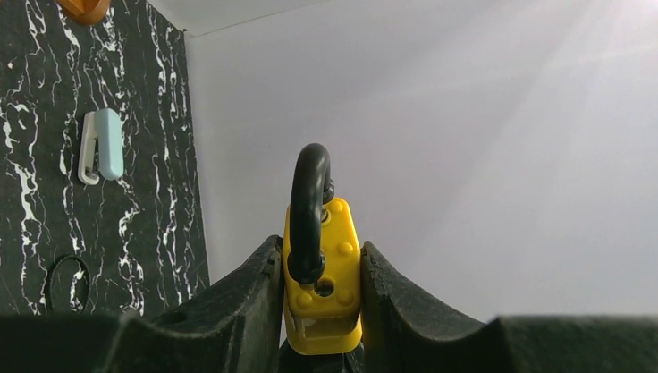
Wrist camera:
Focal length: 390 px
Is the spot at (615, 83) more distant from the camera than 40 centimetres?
yes
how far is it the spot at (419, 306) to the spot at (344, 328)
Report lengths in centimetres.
5.5 centimetres
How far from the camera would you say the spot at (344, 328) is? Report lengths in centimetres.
13.0 centimetres
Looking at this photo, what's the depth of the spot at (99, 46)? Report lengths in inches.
23.2 inches
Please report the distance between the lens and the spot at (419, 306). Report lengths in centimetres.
8.1 centimetres
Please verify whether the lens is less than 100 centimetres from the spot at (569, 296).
yes
